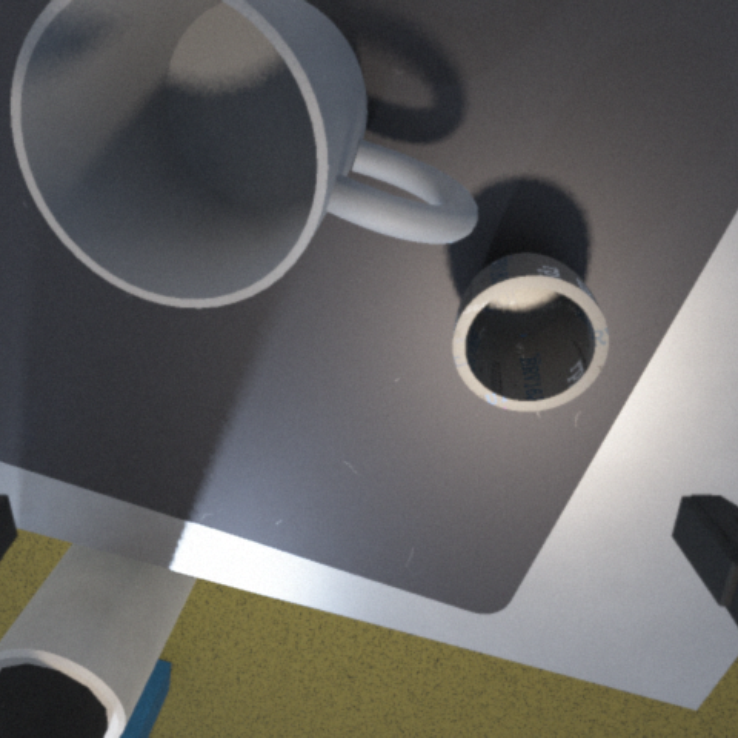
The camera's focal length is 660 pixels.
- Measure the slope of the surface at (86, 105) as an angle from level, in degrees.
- Around 88°.
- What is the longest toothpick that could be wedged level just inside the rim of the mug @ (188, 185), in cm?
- Around 7.1 cm.
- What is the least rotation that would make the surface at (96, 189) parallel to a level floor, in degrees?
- Around 88°.
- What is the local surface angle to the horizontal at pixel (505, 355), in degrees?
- Around 77°.
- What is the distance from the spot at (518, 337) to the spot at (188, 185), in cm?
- Around 13.1 cm.
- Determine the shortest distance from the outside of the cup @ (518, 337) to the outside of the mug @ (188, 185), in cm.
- Around 2.2 cm.
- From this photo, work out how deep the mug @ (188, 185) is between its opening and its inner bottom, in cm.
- Around 7.8 cm.
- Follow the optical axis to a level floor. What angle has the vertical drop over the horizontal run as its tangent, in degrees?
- Around 60°.
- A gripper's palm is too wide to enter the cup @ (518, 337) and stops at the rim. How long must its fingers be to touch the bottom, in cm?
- Around 3.7 cm.
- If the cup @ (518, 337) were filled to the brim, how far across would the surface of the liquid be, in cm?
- Around 4.0 cm.
